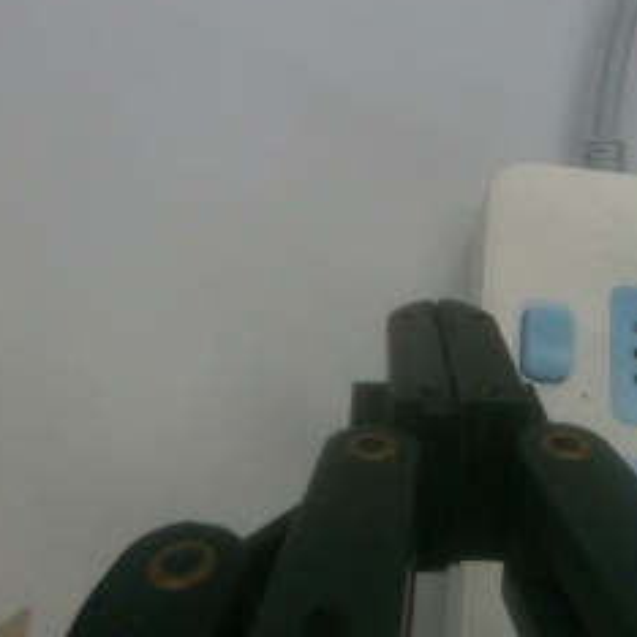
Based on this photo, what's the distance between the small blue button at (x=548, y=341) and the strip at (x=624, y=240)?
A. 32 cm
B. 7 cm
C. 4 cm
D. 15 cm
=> C. 4 cm
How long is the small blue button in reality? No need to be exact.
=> 2 cm
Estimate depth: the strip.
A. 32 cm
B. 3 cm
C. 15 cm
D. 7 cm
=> C. 15 cm
